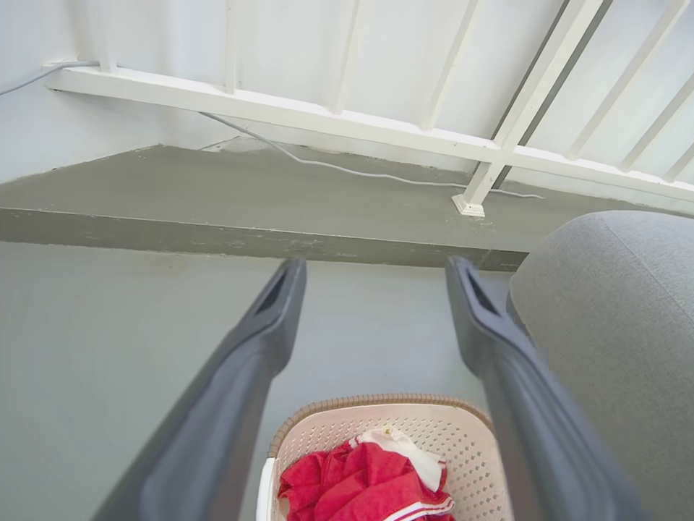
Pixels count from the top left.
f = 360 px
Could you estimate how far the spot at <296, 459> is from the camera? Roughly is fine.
45 centimetres
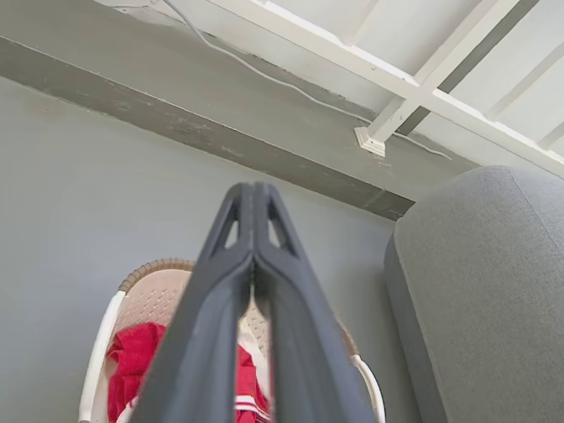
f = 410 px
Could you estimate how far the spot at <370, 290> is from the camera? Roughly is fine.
78 centimetres
